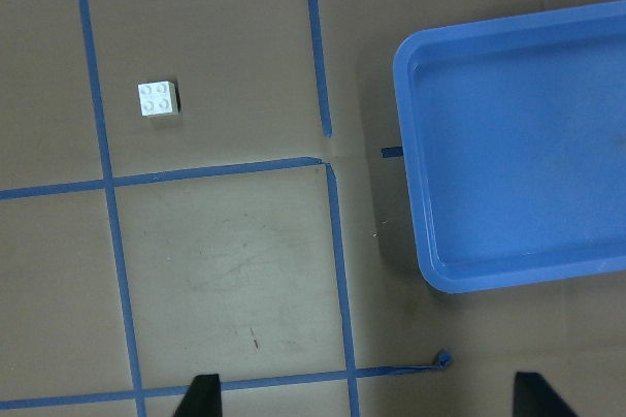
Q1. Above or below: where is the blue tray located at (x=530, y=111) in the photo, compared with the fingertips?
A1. above

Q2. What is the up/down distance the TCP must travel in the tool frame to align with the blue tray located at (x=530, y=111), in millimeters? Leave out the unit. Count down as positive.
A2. -117

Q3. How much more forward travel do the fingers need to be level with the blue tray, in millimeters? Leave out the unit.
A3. 362

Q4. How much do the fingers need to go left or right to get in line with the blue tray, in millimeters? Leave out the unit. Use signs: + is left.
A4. -194

